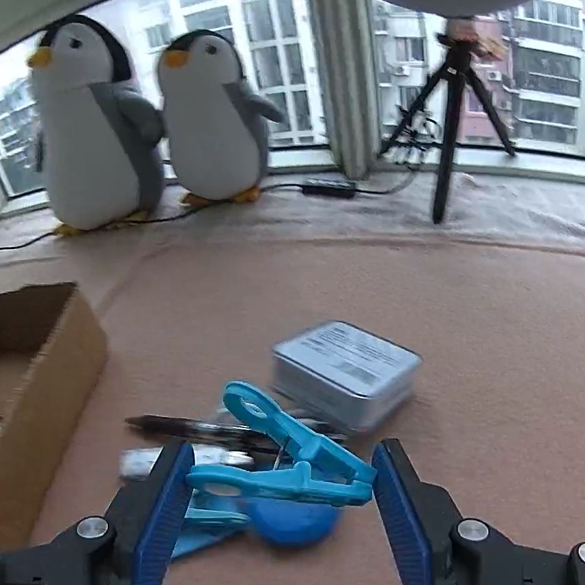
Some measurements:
Judging by the image, how wide do you think the box at (341,371) is? (Unit: m)
0.080 meters
